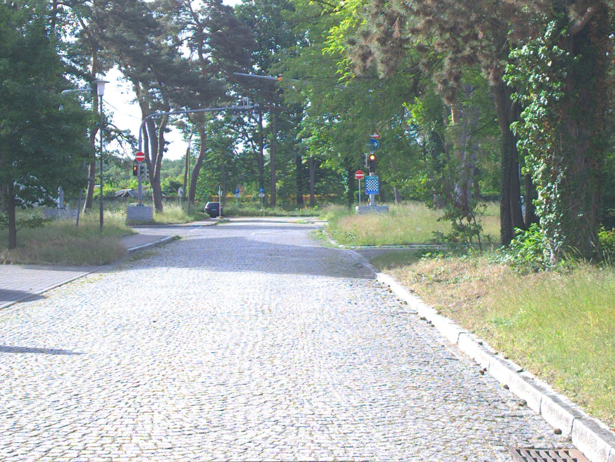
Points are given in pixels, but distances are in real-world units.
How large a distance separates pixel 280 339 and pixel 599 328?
11.6ft

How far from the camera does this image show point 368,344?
45.3 ft

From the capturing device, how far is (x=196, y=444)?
826 centimetres

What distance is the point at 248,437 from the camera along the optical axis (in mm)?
8492

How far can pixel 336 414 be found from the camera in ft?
30.9

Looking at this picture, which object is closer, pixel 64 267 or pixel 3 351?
pixel 3 351

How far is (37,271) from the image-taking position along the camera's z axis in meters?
28.5

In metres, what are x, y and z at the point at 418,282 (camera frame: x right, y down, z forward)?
(1.83, 0.83, 21.77)

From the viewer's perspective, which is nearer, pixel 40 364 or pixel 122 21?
pixel 40 364

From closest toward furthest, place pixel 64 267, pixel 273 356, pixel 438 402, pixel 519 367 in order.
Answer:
1. pixel 438 402
2. pixel 519 367
3. pixel 273 356
4. pixel 64 267

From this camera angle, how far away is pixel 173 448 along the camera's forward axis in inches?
319

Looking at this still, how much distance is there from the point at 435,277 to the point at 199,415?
12.6m

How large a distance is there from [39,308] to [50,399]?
9285 mm

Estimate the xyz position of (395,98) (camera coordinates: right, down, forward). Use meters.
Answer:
(2.07, -3.10, 31.05)

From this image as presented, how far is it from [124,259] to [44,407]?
23.2 m

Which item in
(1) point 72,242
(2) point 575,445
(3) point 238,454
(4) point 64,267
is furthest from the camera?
(1) point 72,242

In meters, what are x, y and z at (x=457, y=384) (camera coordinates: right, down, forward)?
(1.27, 1.29, 11.18)

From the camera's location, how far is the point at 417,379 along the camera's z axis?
11446mm

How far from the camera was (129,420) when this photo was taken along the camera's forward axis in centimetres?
899

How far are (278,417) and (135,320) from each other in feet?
24.3

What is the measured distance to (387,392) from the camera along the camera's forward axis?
10500 millimetres

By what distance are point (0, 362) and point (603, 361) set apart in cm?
559

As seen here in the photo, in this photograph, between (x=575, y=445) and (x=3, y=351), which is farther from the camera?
(x=3, y=351)
